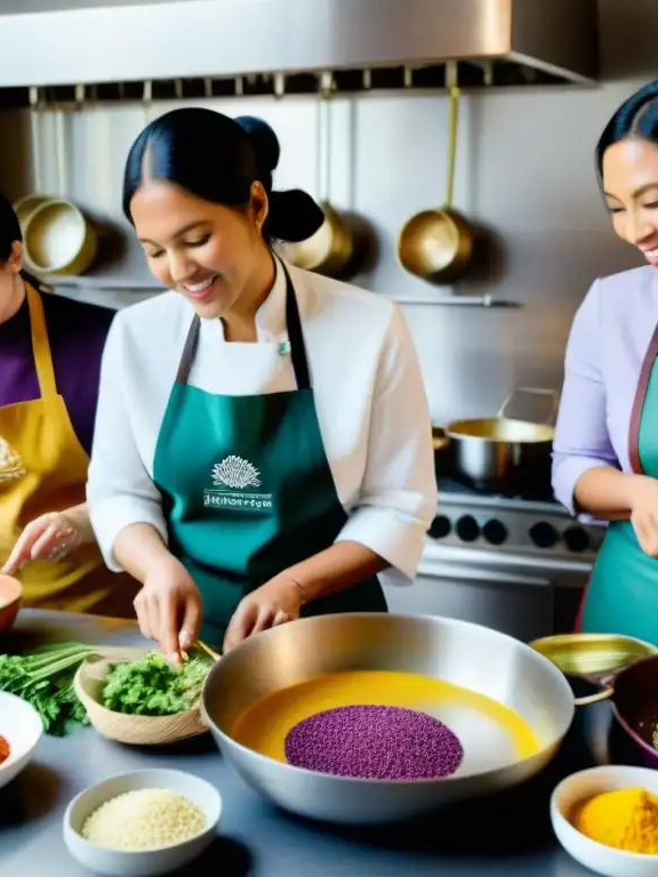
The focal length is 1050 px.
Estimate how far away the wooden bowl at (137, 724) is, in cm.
120.9
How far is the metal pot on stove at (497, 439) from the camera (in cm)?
270.7
